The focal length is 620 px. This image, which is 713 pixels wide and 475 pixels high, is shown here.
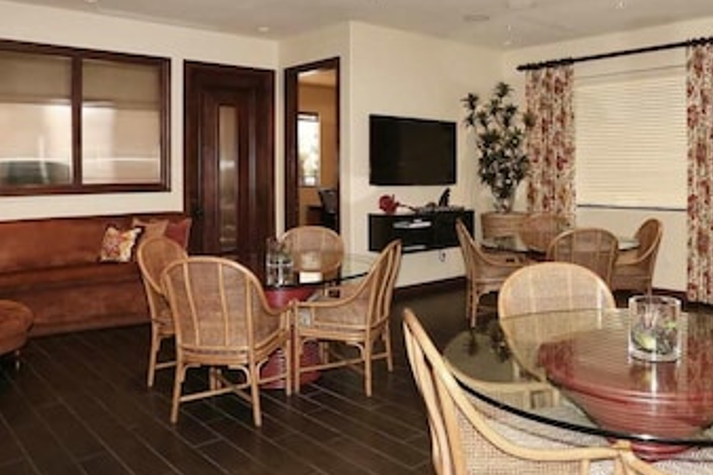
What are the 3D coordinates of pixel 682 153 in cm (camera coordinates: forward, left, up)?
(606, -346, 88)

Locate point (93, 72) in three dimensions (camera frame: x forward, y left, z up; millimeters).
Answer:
(6701, 2621, 1715)

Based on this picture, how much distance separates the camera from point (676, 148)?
20.1 feet

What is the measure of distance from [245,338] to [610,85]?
5182mm

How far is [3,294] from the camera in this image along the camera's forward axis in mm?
5574

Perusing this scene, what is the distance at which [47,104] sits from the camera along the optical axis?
6544 mm

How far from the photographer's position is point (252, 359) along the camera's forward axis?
3.57 m

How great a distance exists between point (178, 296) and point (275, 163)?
13.9 ft

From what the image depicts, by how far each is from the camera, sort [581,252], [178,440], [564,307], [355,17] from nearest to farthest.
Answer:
[564,307] → [178,440] → [581,252] → [355,17]

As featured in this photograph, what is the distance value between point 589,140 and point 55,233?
5620 mm

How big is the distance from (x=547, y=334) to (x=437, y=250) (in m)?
4.80

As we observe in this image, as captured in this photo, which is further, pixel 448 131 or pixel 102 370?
pixel 448 131

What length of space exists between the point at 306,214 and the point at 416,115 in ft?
13.0

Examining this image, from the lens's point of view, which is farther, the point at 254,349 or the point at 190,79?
the point at 190,79

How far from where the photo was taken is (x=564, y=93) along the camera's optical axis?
7019mm

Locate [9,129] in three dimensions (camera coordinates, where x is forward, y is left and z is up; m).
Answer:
(6.40, 3.21, 1.06)

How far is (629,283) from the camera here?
520cm

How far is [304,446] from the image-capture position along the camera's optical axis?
3.39m

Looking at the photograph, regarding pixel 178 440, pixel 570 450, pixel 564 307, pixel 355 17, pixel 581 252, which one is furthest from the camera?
pixel 355 17

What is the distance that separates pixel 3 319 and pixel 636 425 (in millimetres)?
4287

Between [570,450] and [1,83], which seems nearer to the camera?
[570,450]

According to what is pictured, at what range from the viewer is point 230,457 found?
131 inches

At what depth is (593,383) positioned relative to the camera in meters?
1.87
